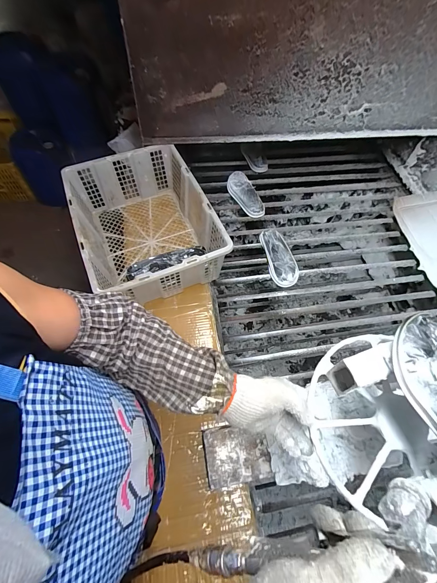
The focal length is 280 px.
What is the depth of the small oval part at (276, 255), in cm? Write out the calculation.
Endpoints: (271, 229), (288, 288)
Physical size ≈ 20.6 cm
Size in pixels = √((288 − 271)² + (288 − 229)²) = 61 px
Depth = focal length × physical size ÷ size in pixels = 280 × 20.6 ÷ 61 = 94.6 cm
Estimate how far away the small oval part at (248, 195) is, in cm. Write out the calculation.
Endpoints: (230, 174), (261, 217)
Physical size ≈ 20.4 cm
Size in pixels = √((261 − 230)² + (217 − 174)²) = 53 px
Depth = focal length × physical size ÷ size in pixels = 280 × 20.4 ÷ 53 = 107.8 cm
